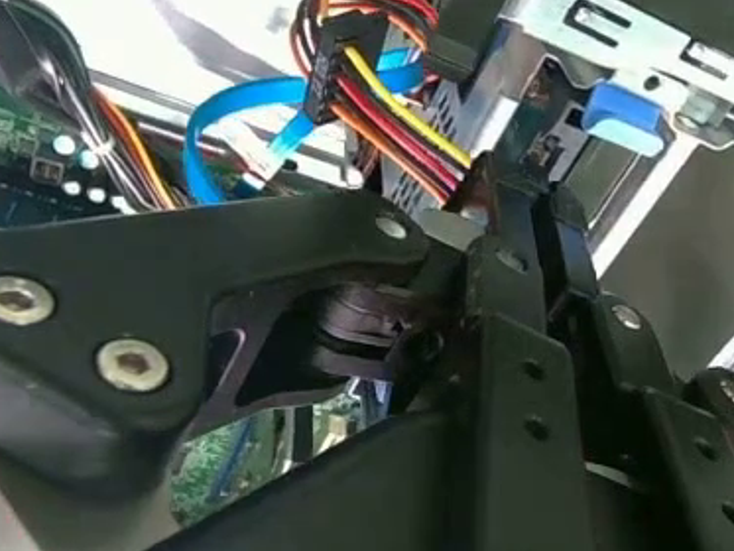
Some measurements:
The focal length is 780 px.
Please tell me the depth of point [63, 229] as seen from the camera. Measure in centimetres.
Roughly 8.7 cm.
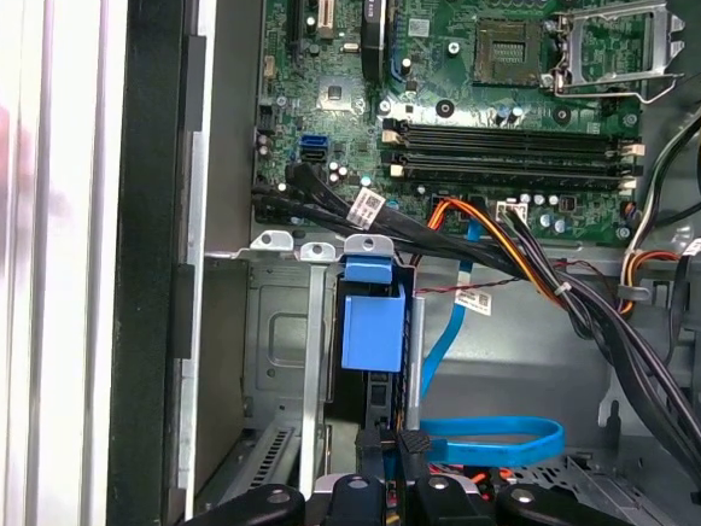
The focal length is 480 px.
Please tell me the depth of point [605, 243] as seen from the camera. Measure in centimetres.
Roughly 31.2 cm.
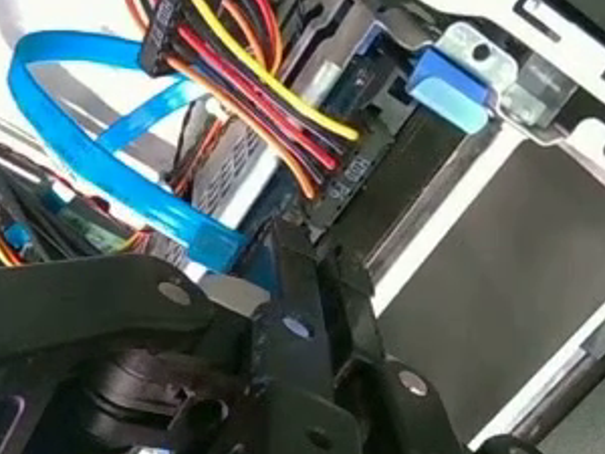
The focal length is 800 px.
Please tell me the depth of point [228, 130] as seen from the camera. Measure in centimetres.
Roughly 24.7 cm.
